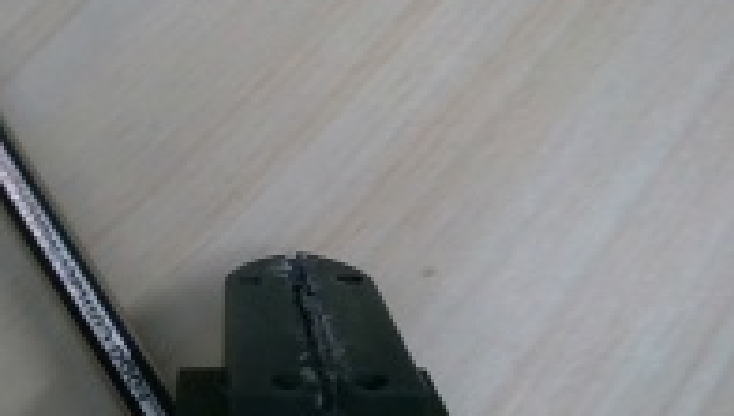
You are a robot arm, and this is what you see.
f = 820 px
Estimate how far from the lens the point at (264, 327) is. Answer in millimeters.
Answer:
approx. 85mm
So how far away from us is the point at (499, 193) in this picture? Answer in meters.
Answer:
approx. 0.130m
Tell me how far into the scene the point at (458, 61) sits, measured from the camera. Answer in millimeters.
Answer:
approx. 134mm
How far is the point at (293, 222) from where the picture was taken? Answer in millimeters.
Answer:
approx. 120mm
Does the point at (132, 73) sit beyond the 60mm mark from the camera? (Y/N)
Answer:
Y
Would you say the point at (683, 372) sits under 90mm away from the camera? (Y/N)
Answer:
N
